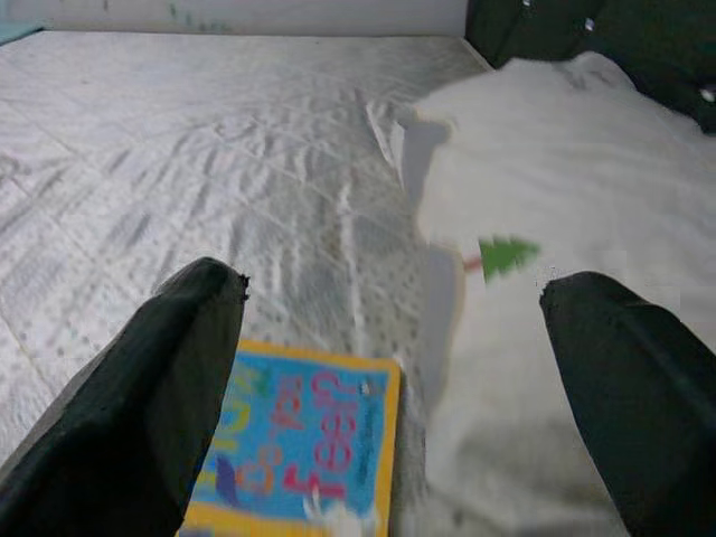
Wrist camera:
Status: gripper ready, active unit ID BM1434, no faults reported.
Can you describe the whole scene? Two dark gripper fingers reach in from the bottom corners over a pale, wrinkled, quilted surface with small spots. A colorful book with a yellow border lies near the left finger, and a large white pillow-like item with a small green tree design is on the right. A pale wall and something dark green are visible at the back.
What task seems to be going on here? The gripper may be about to pick up the book or the white pillow-like item, but it isn't clear which.
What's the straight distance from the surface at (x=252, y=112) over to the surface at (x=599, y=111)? 61.4 centimeters
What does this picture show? A book with a blue cover and yellow border lies on a light quilted surface beside a white pillow-like object, with two dark gripper fingers in the foreground.
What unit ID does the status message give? The active unit ID is BM1434.
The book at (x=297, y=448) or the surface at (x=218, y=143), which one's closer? the book at (x=297, y=448)
